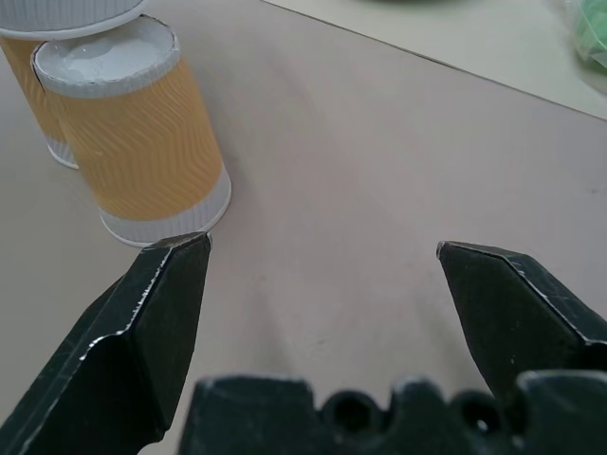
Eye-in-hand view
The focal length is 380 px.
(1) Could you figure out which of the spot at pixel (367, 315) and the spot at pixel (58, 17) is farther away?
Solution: the spot at pixel (367, 315)
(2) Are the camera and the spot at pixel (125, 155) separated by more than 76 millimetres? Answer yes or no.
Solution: yes
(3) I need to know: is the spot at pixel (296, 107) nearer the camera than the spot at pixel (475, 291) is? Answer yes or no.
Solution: no
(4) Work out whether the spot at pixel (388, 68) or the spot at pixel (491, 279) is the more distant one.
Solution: the spot at pixel (388, 68)
